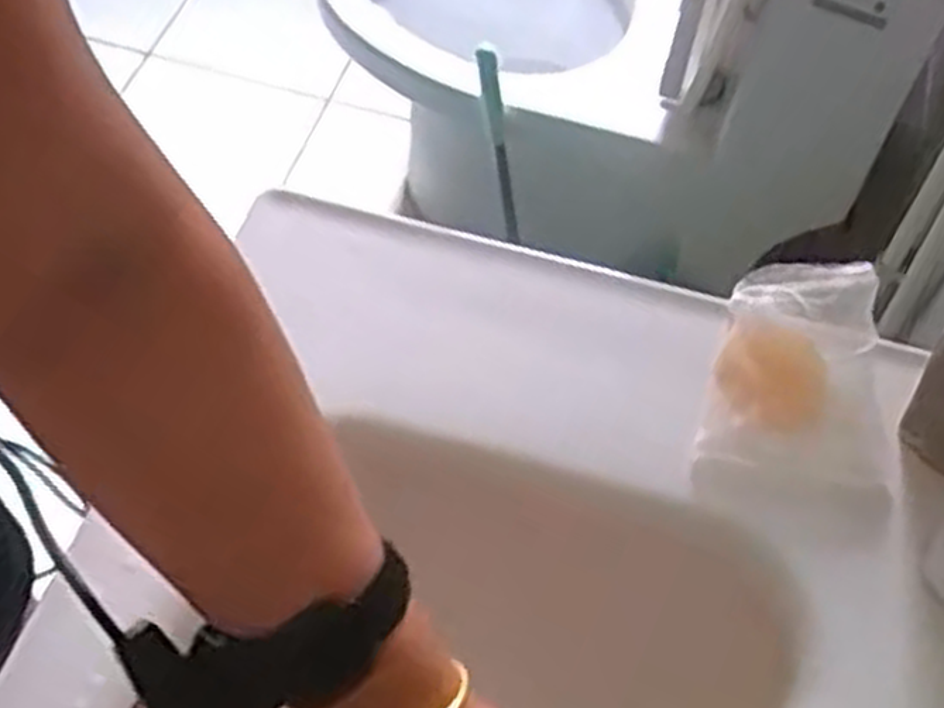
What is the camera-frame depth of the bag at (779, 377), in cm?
56.2
